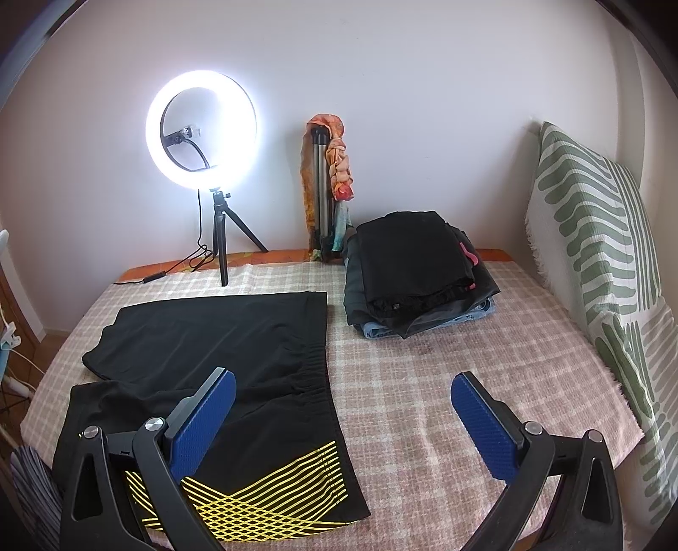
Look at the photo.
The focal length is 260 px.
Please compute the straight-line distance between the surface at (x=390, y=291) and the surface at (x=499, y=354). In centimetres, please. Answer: about 21.8 centimetres
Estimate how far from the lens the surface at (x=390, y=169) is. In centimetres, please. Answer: about 57.0 centimetres
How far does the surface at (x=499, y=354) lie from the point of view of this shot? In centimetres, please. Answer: about 36.9 centimetres
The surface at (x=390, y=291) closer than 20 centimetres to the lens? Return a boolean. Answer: false
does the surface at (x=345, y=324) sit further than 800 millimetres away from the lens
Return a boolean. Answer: false
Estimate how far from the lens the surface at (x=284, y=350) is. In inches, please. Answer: about 14.6 inches
